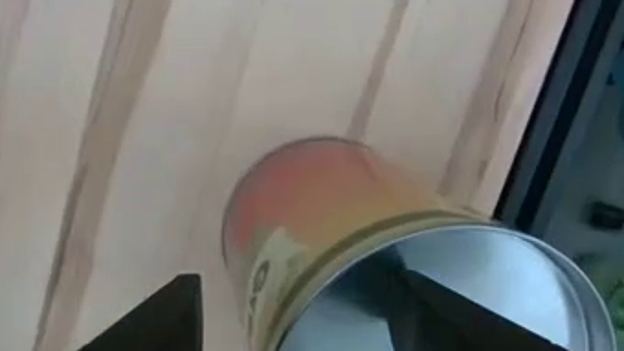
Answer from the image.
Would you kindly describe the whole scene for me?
An open, cylindrical container with a red, orange and yellowish outside and a shiny metallic inside sits over a pale wooden surface with darker grain streaks. Two dark gripper fingers reach in from the bottom edge, with one overlapping the container's opening. A dark edge runs down the right side, with a dim, blurry area beyond it.
How far is it, along the gripper's heading, from the fingertips to the peach-labelled can @ 318,226, in cm? Reply in plain English.
Looking down the gripper's axis, the fingertips are behind the peach-labelled can @ 318,226 by 1.3 centimeters.
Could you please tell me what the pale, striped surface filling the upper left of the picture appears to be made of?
Light-coloured wood
Find the left/right offset of the peach-labelled can @ 318,226 relative to the tips of the gripper. Answer in cm. Reply in plain English.
The side-to-side move that centers the gripper on the peach-labelled can @ 318,226 is 0.5 centimeters to the right.
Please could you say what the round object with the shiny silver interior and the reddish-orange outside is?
An open can
